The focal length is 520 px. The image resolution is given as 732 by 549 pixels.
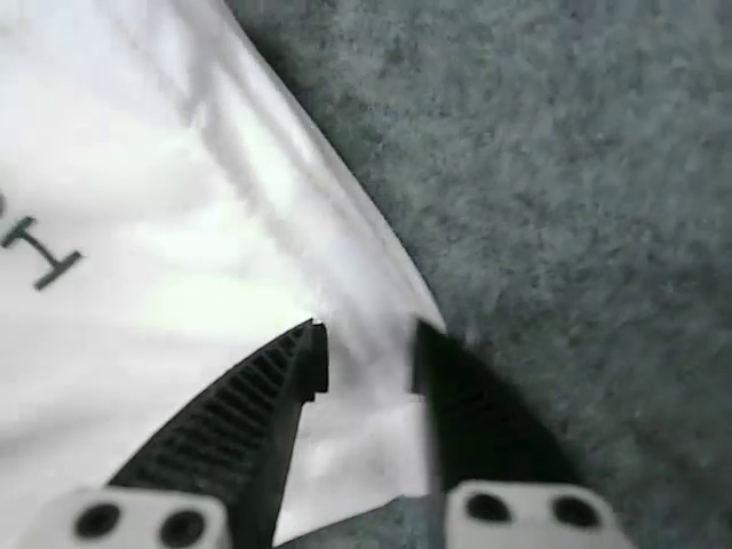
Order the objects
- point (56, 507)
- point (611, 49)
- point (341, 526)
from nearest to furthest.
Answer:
1. point (56, 507)
2. point (611, 49)
3. point (341, 526)

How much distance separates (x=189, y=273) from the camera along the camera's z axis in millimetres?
145

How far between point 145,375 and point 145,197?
0.051 m

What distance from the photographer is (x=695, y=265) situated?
0.110 m

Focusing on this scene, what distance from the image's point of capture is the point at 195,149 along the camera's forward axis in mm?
139

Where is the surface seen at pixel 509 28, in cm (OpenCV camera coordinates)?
(3.3, -5.4, 11.7)

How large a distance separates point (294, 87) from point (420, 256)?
5.5 cm

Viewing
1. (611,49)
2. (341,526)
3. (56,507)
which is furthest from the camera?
(341,526)

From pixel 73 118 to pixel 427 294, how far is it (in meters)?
0.113

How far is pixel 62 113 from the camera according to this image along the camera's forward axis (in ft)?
0.496

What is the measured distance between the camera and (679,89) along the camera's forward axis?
108 mm

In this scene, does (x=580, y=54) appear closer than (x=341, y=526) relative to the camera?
Yes

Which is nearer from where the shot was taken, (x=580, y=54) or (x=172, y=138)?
(x=580, y=54)

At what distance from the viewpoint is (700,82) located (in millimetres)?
107

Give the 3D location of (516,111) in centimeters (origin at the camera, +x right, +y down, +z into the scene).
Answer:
(3.5, -3.5, 11.8)

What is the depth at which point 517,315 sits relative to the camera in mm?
122

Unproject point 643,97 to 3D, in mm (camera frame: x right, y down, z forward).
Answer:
(60, -36, 110)

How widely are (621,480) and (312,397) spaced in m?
0.073

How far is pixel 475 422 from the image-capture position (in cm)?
9.6

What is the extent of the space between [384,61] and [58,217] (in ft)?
0.342

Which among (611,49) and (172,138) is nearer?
(611,49)

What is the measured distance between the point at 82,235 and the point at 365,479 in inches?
4.17

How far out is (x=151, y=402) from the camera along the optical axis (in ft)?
0.493
